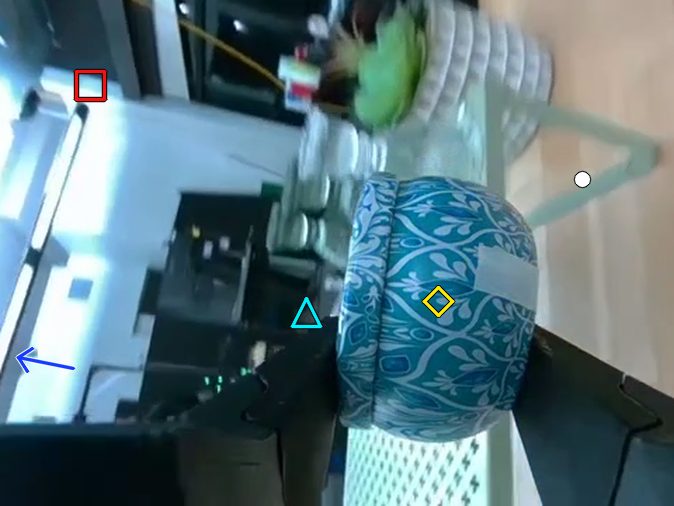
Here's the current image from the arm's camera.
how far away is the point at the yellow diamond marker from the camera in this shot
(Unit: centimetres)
Around 8.0 centimeters.
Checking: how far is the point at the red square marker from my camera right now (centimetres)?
Around 367.1 centimeters.
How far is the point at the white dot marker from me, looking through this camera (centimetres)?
Around 35.5 centimeters.
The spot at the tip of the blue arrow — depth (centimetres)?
Around 345.9 centimeters.
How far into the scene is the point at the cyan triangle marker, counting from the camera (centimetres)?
Around 399.9 centimeters.
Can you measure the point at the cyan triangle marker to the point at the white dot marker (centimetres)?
Around 371.8 centimeters.
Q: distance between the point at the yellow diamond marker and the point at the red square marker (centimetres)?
Around 426.5 centimeters.
